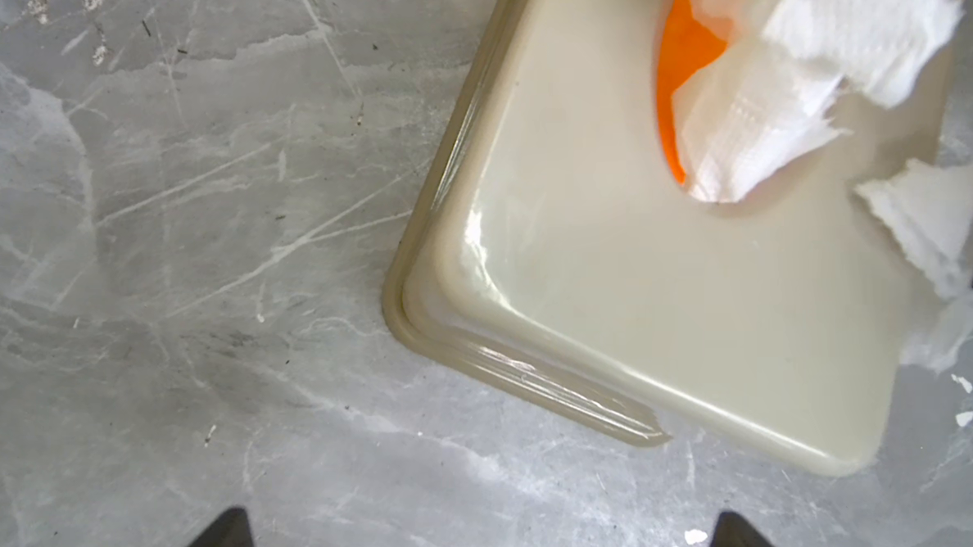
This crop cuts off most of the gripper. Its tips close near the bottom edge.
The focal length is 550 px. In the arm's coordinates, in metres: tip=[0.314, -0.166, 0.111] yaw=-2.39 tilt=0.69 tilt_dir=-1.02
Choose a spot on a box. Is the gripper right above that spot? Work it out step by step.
Box: at (660, 281)
Going straight down, the gripper lands at: (423, 443)
Offset right in the image ≈ 0.045 m
Offset up in the image ≈ 0.045 m
Image right, in the arm's axes = (cos(yaw), sin(yaw)) = (cos(-2.39), sin(-2.39)) = (-0.731, -0.683)
Image up, in the arm's axes = (-sin(yaw), cos(yaw)) = (0.683, -0.731)
Move = offset right · image right + offset up · image up = 0.045 · (-0.731, -0.683) + 0.045 · (0.683, -0.731) = (-0.002, -0.064) m
Target = tip + move = (0.314, -0.166) + (-0.002, -0.064) = (0.312, -0.230) m
Distance to move = √((-0.002)² + (-0.064)²) = 0.064 m
Lined up (within 0.02 m)? 0.064 ≥ 0.02, so no
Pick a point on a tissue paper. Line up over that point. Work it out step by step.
Tissue paper: at (813, 28)
Going straight down, the gripper lands at: (423, 443)
Offset right in the image ≈ 0.058 m
Offset up in the image ≈ 0.084 m
Image right, in the arm's axes = (cos(yaw), sin(yaw)) = (cos(-2.39), sin(-2.39)) = (-0.731, -0.683)
Image up, in the arm's axes = (-sin(yaw), cos(yaw)) = (0.683, -0.731)
Move = offset right · image right + offset up · image up = 0.058 · (-0.731, -0.683) + 0.084 · (0.683, -0.731) = (0.015, -0.101) m
Target = tip + move = (0.314, -0.166) + (0.015, -0.101) = (0.329, -0.267) m
Distance to move = √(0.015² + (-0.101)²) = 0.102 m
Lined up before moving (within 0.02 m)? 0.102 ≥ 0.02, so no
